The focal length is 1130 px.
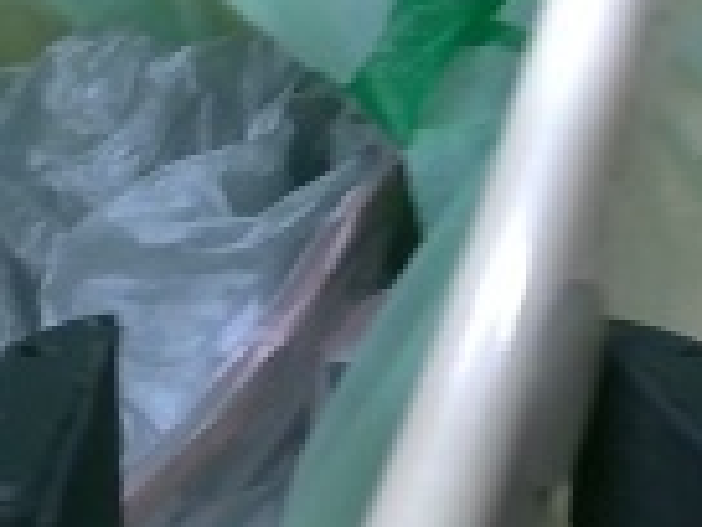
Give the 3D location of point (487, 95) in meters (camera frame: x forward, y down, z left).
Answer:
(0.130, -0.019, -0.015)

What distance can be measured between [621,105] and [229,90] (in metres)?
0.088

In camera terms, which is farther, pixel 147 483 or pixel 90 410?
pixel 147 483

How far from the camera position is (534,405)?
9.0 centimetres

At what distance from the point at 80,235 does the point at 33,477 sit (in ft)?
0.321

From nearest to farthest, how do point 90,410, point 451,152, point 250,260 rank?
1. point 90,410
2. point 451,152
3. point 250,260

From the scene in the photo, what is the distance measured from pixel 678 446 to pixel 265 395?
0.075 meters

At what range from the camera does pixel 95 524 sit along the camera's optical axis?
0.278 ft

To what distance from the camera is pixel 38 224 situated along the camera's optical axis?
0.175m

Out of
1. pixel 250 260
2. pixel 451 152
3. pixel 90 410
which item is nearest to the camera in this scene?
pixel 90 410

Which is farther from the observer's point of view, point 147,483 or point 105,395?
point 147,483

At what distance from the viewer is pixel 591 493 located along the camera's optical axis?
9.3 cm

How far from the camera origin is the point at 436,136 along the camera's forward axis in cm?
13.0

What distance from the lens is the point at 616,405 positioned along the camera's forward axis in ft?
0.293

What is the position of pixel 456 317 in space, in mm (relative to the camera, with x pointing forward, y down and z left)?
(92, 4, -8)

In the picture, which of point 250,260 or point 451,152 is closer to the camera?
point 451,152

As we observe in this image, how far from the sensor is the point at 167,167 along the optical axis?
0.171 metres

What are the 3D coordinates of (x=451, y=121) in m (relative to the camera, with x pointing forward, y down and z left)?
(0.130, -0.016, -0.011)

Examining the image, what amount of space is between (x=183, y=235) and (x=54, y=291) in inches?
0.97

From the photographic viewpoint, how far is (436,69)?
133 millimetres

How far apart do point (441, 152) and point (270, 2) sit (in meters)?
0.034

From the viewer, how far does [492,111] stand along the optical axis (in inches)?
5.07

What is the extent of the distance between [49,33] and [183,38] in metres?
0.025
